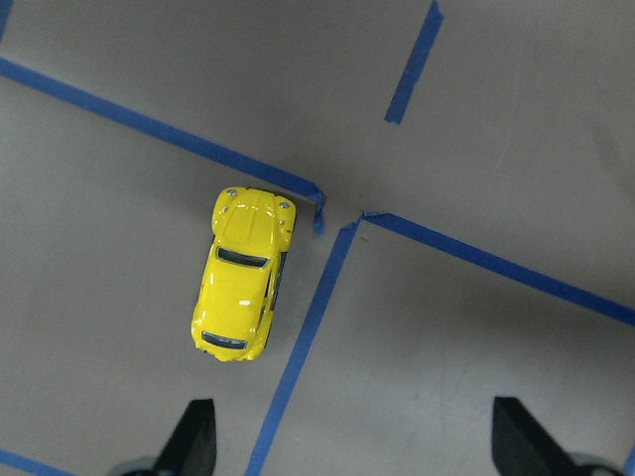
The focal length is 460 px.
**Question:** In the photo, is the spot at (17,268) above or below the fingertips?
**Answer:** above

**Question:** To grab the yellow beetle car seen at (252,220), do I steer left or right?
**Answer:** left

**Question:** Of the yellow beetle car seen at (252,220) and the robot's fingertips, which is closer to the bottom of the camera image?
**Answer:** the robot's fingertips

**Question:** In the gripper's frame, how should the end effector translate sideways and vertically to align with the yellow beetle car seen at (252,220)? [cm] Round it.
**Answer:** left: 5, up: 6

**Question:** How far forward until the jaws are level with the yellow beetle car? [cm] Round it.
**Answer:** 8

